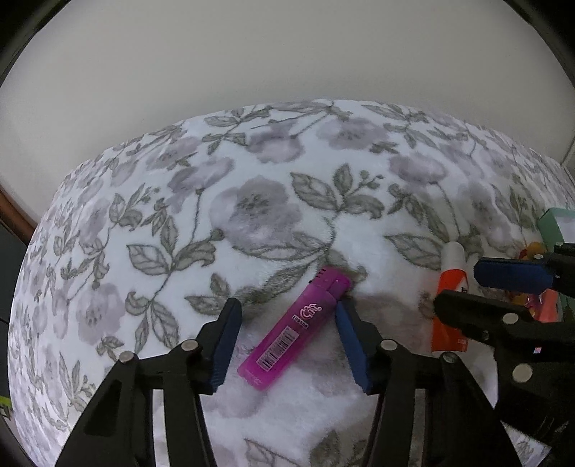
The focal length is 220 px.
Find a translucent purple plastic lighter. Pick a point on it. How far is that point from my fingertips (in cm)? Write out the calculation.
Where the fingertips would meet: at (286, 304), depth: about 13.1 cm
Translucent purple plastic lighter: at (295, 327), depth: about 11.3 cm
Forward = object depth - fingertip depth = 11.3 - 13.1 = -1.8 cm
Right of the fingertips: about 0.5 cm
Down from the fingertips: about 0.8 cm
Straight-line distance = sqrt(forward^2 + right^2 + down^2) = sqrt((-1.8)^2 + 0.5^2 + 0.8^2) = 2.0 cm
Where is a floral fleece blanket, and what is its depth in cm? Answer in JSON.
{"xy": [252, 201], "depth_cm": 17.1}
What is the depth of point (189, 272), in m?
0.146
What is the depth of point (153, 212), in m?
0.181
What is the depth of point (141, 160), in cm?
23.4
